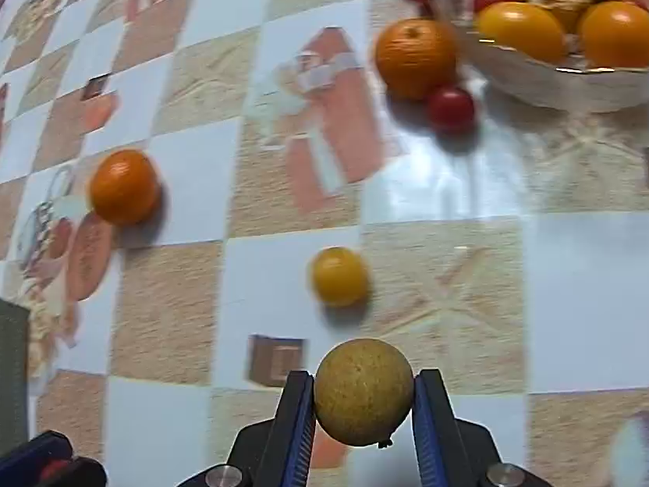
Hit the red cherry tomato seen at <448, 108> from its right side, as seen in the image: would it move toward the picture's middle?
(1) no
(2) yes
(2)

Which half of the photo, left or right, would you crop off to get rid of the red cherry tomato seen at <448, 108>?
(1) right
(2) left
(1)

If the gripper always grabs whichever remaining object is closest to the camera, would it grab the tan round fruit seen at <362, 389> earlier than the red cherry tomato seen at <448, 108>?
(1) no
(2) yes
(2)

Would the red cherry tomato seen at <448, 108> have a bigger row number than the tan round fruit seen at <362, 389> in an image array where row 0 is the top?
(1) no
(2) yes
(1)

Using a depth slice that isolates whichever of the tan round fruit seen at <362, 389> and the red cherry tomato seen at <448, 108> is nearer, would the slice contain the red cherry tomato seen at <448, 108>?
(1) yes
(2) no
(2)

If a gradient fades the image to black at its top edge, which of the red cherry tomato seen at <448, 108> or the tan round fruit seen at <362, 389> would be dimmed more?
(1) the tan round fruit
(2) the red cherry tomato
(2)

